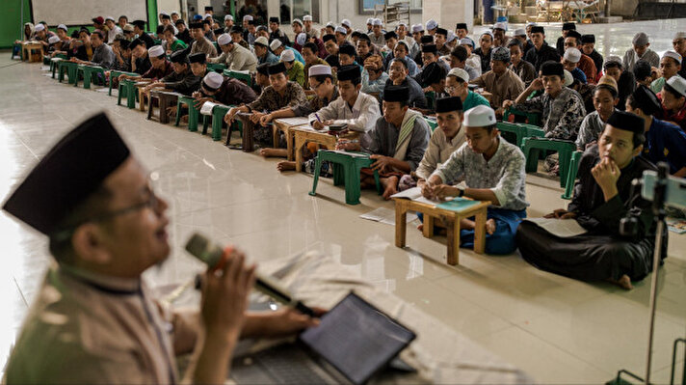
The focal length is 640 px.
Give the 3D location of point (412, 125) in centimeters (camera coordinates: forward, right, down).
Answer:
(595, 65, -61)

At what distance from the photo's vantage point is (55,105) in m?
11.9

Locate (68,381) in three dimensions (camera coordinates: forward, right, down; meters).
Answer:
(1.34, -0.57, 0.39)

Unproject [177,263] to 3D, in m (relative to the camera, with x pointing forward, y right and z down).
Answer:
(4.55, -1.17, 0.50)

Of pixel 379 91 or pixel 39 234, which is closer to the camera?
pixel 39 234

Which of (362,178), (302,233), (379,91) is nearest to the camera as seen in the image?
(302,233)

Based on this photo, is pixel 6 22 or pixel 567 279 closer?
pixel 567 279

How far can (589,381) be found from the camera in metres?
2.99

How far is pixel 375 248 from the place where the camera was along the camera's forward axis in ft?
15.6

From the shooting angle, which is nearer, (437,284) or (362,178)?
(437,284)

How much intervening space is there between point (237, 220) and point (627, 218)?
145 inches

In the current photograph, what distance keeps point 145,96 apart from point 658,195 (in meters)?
10.4

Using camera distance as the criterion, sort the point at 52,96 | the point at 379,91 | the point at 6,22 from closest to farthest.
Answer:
1. the point at 379,91
2. the point at 52,96
3. the point at 6,22

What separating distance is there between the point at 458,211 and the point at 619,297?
1104 millimetres

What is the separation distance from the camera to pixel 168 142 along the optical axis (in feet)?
28.3

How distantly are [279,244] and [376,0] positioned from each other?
782 inches

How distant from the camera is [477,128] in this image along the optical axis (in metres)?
4.60

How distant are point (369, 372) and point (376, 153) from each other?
14.6 ft

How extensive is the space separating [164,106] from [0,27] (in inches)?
634

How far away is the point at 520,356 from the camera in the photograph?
322 centimetres

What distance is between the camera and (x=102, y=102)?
40.0 ft

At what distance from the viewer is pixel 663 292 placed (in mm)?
3924

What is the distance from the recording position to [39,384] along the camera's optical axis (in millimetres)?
1387
